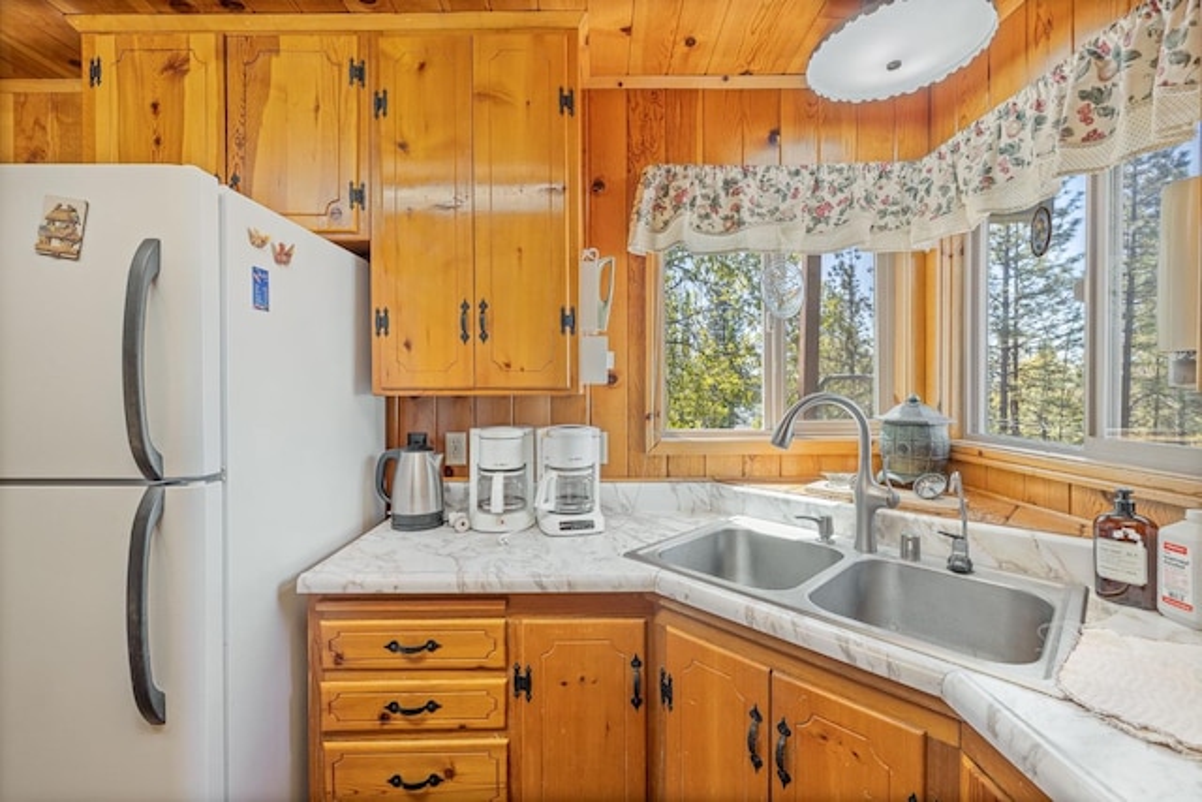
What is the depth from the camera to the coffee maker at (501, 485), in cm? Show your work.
Edges: (501, 426), (501, 532)
Physical size across the view ≈ 32.8 cm
Apparent size = 532 - 426 = 106 px
Focal length ≈ 500 px
Depth = focal length × physical size / apparent size = 500 × 32.8 / 106 = 154.7 cm
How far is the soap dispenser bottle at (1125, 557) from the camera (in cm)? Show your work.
Edges: (1124, 488), (1124, 606)
Physical size across the view ≈ 23.1 cm
Apparent size = 606 - 488 = 118 px
Depth = focal length × physical size / apparent size = 500 × 23.1 / 118 = 97.9 cm
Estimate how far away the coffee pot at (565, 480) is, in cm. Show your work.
Edges: (568, 424), (571, 535)
Physical size across the view ≈ 33.8 cm
Apparent size = √((571 - 568)² + (535 - 424)²) = 111 px
Depth = focal length × physical size / apparent size = 500 × 33.8 / 111 = 152.3 cm
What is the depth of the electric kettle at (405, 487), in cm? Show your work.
Edges: (411, 432), (410, 531)
Physical size across the view ≈ 30.8 cm
Apparent size = √((411 - 410)² + (531 - 432)²) = 99 px
Depth = focal length × physical size / apparent size = 500 × 30.8 / 99 = 155.6 cm
